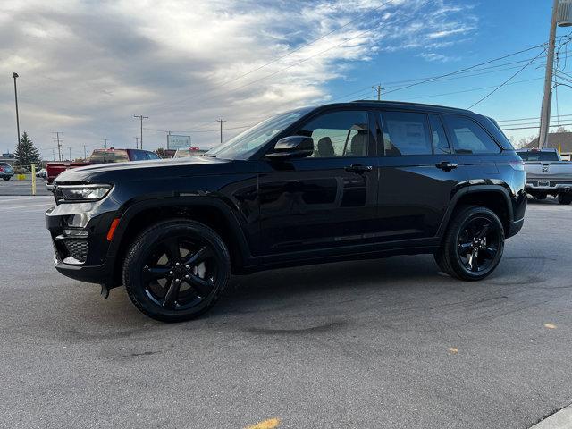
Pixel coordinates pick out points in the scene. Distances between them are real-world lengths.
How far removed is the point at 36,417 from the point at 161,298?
136 cm

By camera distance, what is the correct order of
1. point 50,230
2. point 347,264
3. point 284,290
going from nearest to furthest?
point 50,230 < point 284,290 < point 347,264

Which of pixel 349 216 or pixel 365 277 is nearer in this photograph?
pixel 349 216

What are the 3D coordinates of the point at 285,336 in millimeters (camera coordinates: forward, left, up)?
(3328, 3, -927)

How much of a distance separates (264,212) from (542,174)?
13077mm

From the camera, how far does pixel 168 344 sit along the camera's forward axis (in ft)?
10.4

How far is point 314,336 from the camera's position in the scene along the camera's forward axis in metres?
3.32

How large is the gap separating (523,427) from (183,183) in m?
2.72

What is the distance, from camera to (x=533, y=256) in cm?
616

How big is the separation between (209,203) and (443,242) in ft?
8.91

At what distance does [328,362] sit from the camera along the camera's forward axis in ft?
9.49

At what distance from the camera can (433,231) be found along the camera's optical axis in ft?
15.3

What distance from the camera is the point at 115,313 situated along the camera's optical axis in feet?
12.5

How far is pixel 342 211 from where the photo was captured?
407 centimetres

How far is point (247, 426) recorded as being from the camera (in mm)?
2191

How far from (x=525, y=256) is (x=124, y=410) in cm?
574

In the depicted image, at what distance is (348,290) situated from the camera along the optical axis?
453cm

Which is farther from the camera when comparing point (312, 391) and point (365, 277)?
point (365, 277)

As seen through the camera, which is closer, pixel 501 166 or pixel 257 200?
pixel 257 200

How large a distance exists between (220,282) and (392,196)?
190 cm

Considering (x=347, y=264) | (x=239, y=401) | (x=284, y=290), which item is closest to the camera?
(x=239, y=401)

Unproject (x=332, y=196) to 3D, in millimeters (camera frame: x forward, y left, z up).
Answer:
(4004, -429, 168)

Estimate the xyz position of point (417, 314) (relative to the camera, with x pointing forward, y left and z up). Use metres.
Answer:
(3.84, -1.16, -0.87)
